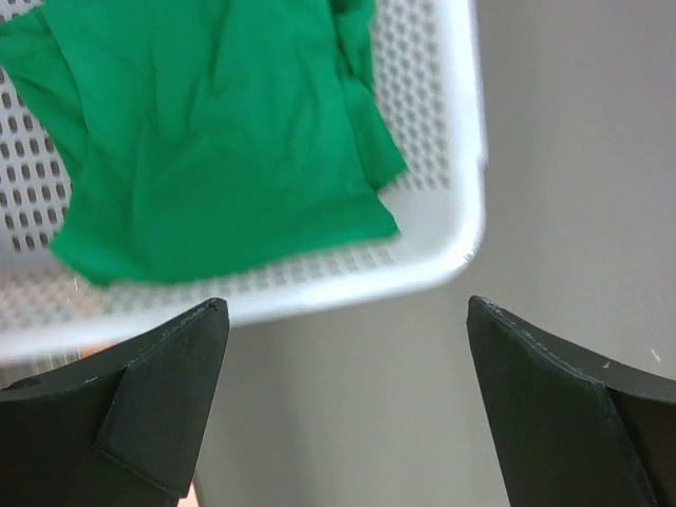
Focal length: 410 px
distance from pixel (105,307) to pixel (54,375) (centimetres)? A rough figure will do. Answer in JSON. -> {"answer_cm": 16}
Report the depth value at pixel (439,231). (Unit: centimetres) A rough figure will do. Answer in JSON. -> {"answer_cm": 23}
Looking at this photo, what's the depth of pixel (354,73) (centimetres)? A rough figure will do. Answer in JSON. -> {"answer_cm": 27}
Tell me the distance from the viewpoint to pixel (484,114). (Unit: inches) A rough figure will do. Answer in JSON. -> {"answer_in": 13}
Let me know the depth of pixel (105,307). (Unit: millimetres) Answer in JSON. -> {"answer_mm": 219}
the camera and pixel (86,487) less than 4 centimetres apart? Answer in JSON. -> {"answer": false}
